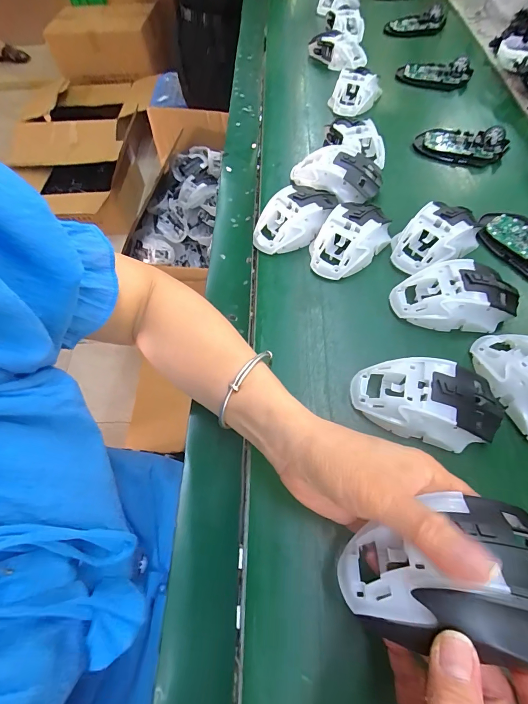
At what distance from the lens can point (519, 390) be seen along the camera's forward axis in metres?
0.27

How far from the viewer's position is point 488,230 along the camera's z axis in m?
0.38

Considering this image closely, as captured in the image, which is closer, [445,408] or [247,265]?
[445,408]

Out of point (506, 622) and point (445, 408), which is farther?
point (445, 408)

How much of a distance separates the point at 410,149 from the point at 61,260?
1.603 ft

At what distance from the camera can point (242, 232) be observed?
16.35 inches

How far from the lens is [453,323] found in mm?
323

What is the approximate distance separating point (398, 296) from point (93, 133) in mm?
1824

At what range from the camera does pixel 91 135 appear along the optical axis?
159.6 centimetres

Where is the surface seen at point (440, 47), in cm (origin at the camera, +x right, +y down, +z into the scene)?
(34.7, -60.0, 67.0)

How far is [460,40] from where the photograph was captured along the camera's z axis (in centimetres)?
65.8

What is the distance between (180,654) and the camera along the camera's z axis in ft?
0.73

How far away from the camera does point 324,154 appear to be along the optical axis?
43.0cm

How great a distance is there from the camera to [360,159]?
43.1cm

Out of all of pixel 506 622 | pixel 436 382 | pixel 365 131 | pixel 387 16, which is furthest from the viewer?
pixel 387 16

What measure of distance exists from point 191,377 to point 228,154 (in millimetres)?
382

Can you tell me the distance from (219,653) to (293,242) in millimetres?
369

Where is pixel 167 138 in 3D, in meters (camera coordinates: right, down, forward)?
(-0.274, -0.606, 0.965)

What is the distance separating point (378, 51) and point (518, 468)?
807 millimetres

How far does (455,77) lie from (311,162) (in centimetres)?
33.8

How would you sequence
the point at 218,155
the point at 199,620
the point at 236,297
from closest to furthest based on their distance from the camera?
the point at 199,620 < the point at 236,297 < the point at 218,155

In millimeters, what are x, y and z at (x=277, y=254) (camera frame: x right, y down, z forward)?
(16, -115, 400)

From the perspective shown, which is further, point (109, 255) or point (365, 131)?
point (365, 131)
